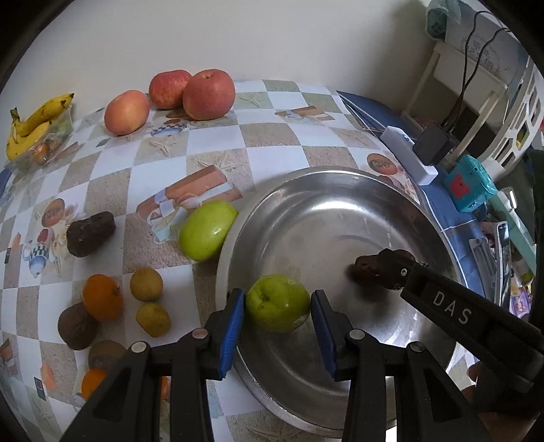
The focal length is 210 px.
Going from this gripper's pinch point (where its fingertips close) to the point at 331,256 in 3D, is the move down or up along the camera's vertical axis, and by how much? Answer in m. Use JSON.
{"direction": "up", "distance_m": 0.019}

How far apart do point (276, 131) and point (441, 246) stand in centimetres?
24.0

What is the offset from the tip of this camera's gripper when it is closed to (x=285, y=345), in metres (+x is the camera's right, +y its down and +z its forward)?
(0.008, 0.043, 0.008)

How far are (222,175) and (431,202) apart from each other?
0.28 metres

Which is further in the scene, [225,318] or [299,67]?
[299,67]

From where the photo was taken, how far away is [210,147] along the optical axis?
21.2 centimetres

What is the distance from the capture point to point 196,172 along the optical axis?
7.58 inches

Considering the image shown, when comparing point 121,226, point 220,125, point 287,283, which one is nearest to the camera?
point 287,283

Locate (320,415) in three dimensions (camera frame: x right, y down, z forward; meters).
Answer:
(0.030, 0.116, 0.099)

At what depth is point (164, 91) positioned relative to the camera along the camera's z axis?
22.4 centimetres

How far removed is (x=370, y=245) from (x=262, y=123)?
20.6 centimetres

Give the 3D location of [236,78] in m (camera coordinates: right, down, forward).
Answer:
(-0.078, -0.323, 0.323)

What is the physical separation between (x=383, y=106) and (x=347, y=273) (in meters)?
0.50

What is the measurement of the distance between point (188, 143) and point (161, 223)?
0.11 metres

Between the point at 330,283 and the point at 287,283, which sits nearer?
the point at 287,283

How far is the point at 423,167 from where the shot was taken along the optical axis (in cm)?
24.6

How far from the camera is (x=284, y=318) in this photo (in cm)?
10.4

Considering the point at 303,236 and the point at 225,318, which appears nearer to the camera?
the point at 225,318

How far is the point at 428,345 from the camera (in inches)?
5.63

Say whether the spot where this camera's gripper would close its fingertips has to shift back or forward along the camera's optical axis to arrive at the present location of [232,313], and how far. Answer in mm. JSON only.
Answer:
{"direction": "back", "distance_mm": 38}

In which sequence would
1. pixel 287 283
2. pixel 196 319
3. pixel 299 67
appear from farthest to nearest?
pixel 299 67 → pixel 196 319 → pixel 287 283

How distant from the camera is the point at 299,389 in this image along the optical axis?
0.388ft

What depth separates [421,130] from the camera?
0.39m

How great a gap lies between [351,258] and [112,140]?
34.7 cm

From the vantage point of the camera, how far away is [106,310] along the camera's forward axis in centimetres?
10.5

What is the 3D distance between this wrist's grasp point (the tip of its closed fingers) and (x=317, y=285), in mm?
49

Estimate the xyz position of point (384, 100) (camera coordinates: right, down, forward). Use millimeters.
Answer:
(299, -381, 421)
